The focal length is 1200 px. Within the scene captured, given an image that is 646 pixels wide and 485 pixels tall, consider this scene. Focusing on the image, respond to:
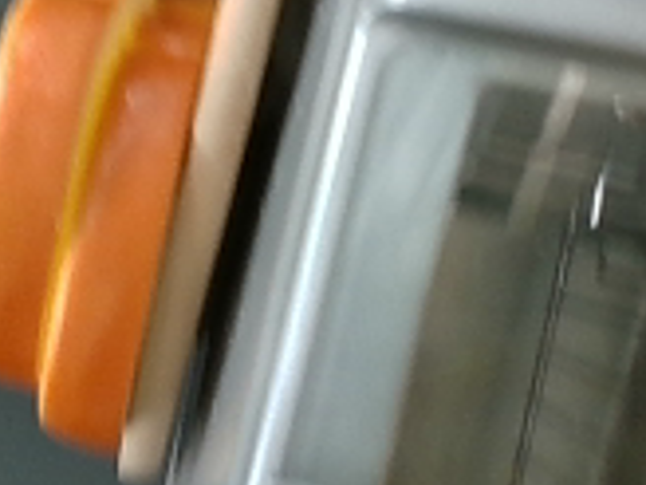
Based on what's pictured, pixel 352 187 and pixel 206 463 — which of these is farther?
pixel 206 463

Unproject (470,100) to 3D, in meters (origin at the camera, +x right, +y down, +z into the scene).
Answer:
(0.025, -0.024, 0.200)

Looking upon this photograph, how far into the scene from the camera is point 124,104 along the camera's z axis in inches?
9.91

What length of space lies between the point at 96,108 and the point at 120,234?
0.087ft

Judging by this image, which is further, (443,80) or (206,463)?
(206,463)

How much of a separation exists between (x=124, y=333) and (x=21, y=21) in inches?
2.66

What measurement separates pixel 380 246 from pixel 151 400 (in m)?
0.095

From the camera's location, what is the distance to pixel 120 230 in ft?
0.809

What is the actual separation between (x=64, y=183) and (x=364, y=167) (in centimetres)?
7.4

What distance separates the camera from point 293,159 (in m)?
0.229

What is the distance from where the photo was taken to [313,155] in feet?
0.705

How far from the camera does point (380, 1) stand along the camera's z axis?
20.2 cm

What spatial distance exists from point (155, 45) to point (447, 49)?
8.9 cm

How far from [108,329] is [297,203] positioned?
6.1 cm

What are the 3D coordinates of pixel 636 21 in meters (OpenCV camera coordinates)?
(0.050, -0.035, 0.193)

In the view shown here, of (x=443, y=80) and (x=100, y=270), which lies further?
(x=100, y=270)

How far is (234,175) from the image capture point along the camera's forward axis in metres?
0.255

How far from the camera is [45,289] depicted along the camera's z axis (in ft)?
0.831

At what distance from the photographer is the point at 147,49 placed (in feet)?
0.866

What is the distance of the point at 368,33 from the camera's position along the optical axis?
0.203 m

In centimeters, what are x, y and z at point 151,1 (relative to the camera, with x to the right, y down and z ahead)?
(-4.2, -5.9, 29.3)
